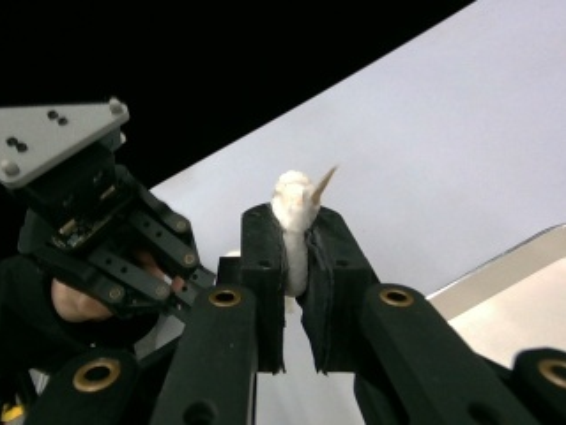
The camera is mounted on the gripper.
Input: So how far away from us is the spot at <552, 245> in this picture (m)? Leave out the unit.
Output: 0.208
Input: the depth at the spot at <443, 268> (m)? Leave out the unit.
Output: 0.239
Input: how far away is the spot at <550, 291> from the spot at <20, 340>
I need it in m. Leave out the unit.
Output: 0.343
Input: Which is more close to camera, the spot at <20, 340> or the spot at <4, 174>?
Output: spot at <4, 174>
